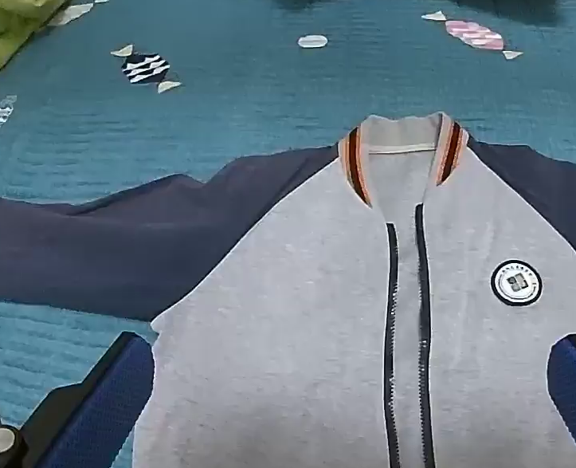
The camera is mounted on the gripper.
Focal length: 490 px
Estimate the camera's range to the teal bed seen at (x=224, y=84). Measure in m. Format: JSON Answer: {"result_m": 0.657}
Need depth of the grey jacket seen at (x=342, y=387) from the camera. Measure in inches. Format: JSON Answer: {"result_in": 15.3}
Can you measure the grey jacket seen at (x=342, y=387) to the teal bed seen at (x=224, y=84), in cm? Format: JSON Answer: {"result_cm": 44.8}
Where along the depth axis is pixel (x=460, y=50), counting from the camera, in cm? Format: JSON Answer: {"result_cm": 66.9}
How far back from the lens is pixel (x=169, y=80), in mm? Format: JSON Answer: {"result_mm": 675}
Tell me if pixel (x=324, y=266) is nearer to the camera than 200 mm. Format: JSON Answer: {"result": false}
